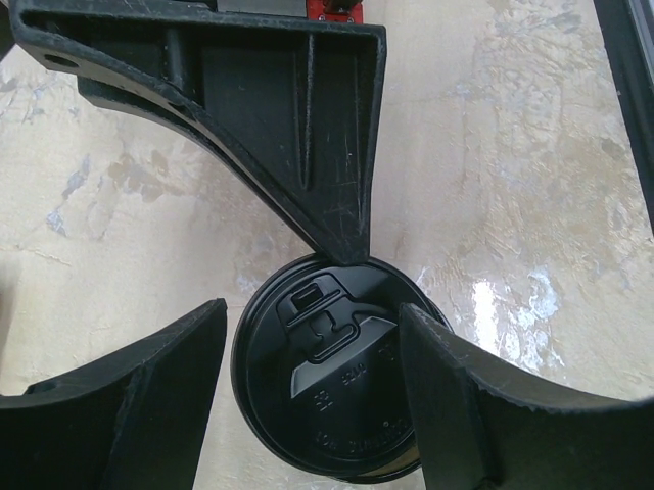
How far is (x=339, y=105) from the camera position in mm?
137

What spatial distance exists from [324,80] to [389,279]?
80 millimetres

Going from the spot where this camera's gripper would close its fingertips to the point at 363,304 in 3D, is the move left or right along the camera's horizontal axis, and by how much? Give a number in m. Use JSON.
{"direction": "right", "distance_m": 0.020}

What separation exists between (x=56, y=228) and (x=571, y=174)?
406 mm

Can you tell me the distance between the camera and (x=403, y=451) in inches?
6.21

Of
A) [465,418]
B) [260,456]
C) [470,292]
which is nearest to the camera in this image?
[465,418]

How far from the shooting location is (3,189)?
340mm

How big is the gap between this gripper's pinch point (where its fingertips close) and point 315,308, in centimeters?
0.8

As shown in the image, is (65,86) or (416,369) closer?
(416,369)

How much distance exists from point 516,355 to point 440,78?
227 millimetres

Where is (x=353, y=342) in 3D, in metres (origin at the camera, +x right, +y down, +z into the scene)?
(0.008, 0.037, 0.155)

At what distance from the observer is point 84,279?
1.001ft

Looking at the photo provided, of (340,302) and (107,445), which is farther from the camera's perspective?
(340,302)

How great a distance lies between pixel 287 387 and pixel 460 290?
0.531ft

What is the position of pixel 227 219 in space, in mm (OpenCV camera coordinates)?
(-82, -22, 309)

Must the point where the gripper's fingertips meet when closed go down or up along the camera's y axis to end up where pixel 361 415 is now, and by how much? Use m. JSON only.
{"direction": "down", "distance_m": 0.040}

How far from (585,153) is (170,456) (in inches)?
12.92

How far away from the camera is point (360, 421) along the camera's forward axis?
0.499 feet

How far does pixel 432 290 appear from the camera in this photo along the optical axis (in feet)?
0.90

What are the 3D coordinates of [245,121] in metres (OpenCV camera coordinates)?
(-0.029, -0.041, 0.130)

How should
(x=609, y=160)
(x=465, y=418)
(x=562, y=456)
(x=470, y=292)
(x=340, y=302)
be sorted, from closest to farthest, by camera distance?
(x=562, y=456), (x=465, y=418), (x=340, y=302), (x=470, y=292), (x=609, y=160)

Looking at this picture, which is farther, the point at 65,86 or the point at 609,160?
the point at 65,86

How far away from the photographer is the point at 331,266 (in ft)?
0.53

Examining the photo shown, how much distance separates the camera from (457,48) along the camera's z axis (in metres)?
0.34

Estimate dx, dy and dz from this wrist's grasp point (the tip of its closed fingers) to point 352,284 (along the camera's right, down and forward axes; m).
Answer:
(0.016, -0.010, 0.011)

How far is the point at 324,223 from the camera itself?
142 millimetres

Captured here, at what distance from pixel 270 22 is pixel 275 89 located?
0.069 ft
